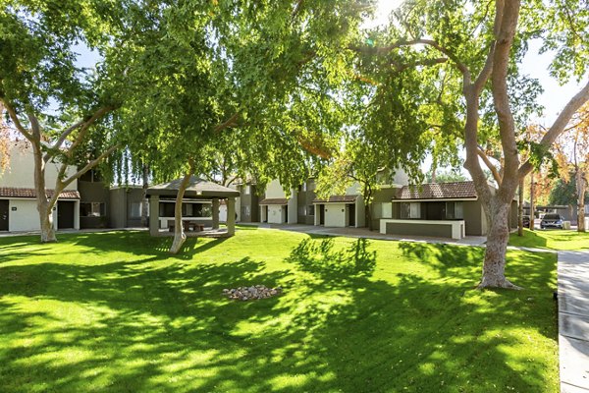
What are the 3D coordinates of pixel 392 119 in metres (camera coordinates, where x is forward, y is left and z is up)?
(12.03, -3.43, 2.71)

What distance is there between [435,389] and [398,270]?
31.3 ft

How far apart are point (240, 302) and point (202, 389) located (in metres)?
5.38

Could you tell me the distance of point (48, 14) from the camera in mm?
13859

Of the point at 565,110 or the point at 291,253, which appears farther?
the point at 291,253

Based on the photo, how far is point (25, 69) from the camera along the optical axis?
44.4 feet

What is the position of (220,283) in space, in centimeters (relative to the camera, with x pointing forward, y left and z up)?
(1260, 273, -320)

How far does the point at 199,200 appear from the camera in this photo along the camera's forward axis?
33812 millimetres

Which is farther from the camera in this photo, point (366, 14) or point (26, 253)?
point (26, 253)

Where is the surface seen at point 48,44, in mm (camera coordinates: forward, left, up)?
(13859, 9960, 6143)

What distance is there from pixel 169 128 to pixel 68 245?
1086 cm

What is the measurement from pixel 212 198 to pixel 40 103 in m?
15.1

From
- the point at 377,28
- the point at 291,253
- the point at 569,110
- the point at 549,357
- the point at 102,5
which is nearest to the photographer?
the point at 549,357

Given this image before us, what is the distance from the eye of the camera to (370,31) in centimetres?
1032

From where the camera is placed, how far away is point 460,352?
5.78 meters

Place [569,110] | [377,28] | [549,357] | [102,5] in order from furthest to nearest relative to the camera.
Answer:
[102,5], [377,28], [569,110], [549,357]

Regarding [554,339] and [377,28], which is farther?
[377,28]

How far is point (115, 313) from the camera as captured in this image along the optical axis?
28.4ft

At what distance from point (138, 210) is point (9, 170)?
35.1 ft

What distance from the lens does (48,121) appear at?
602 inches

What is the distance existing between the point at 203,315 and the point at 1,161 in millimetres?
26536

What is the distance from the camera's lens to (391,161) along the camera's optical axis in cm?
1216

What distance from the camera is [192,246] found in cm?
2017
